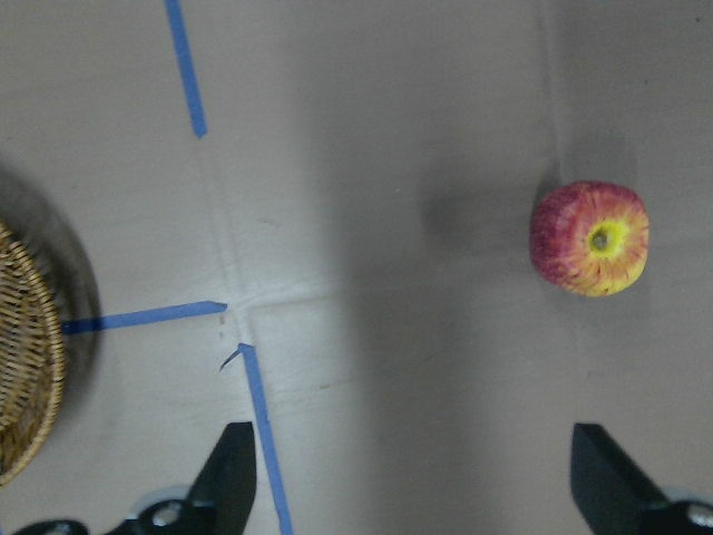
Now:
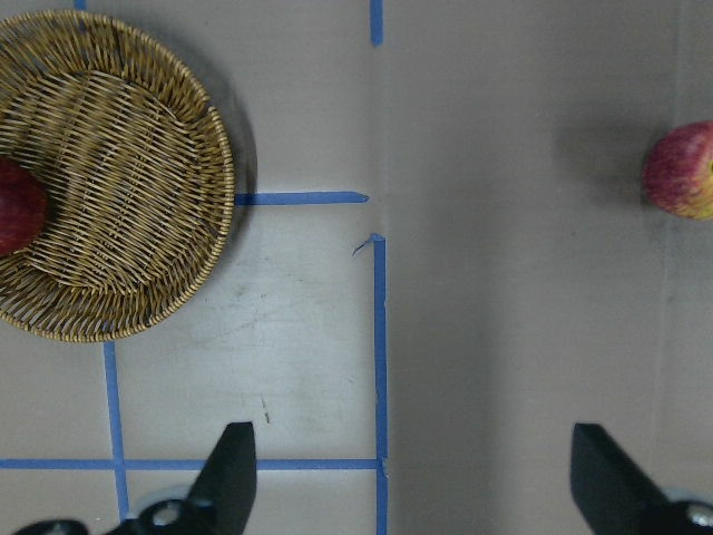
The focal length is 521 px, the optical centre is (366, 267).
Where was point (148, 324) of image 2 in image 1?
[4, 481]
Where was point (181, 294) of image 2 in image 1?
[28, 448]
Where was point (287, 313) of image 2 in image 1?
[163, 439]
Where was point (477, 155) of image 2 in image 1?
[339, 244]
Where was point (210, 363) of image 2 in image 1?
[91, 500]
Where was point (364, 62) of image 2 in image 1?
[192, 159]
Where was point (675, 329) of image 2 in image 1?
[600, 405]
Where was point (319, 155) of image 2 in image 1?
[162, 267]
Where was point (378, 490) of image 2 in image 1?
out of view
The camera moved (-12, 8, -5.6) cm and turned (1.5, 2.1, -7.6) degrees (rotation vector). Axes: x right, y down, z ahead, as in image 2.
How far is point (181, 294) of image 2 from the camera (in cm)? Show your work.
Same point in image 1: (28, 448)
Lens distortion: small
With the camera's turn undone = (28, 448) rotated by (-1.5, -2.1, 7.6) degrees = (-26, 419)
Disparity in x = -26 − 181 = -207 px
Pixels from centre = -26 − 366 = -392 px
Depth = (focal length × move right − pixels from centre × move ahead) ÷ disparity = (521 × (-12) − (-392) × (-5.6)) ÷ (-207) = (-6252 − 2195.2) ÷ (-207) = -8447.2 ÷ (-207) = 40.8 cm
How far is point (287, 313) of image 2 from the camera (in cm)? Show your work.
Same point in image 1: (163, 439)
Lens distortion: small
With the camera's turn undone = (163, 439) rotated by (-1.5, -2.1, 7.6) degrees = (116, 427)
Disparity in x = 116 − 287 = -171 px
Pixels from centre = 116 − 366 = -250 px
Depth = (focal length × move right − pixels from centre × move ahead) ÷ disparity = (521 × (-12) − (-250) × (-5.6)) ÷ (-171) = (-6252 − 1400) ÷ (-171) = -7652 ÷ (-171) = 44.7 cm
